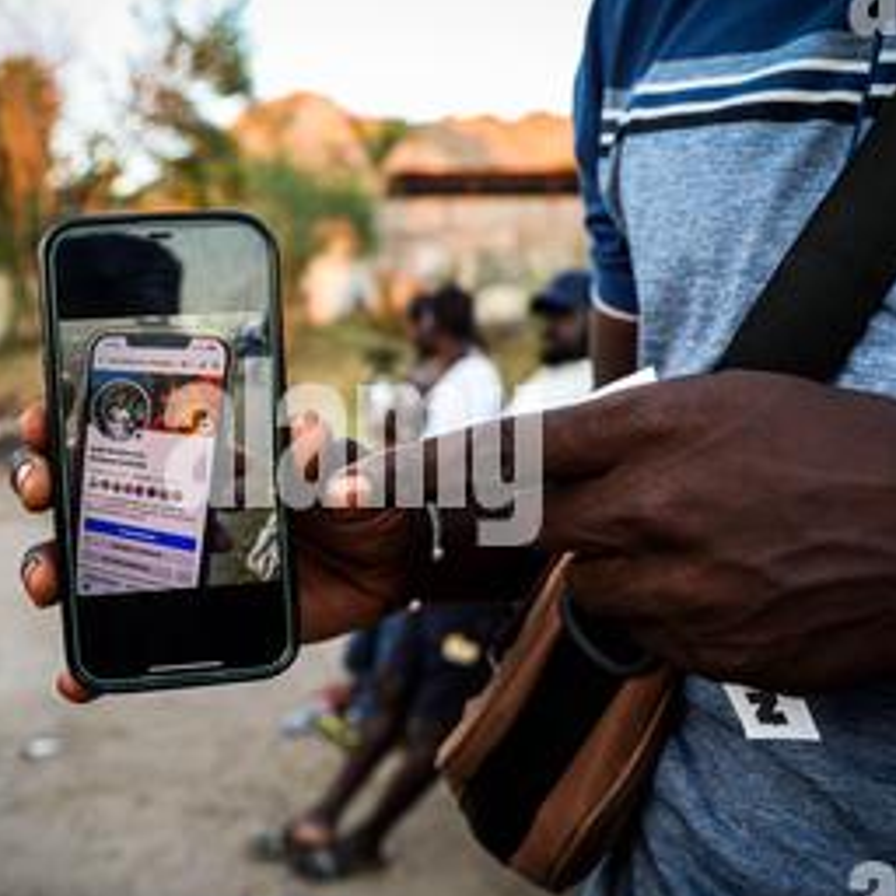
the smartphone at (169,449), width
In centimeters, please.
Best guess: 7.4 cm.
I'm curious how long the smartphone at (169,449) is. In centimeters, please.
That's around 15.0 cm.
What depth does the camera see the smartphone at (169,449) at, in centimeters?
The camera is 39.0 cm from the smartphone at (169,449).
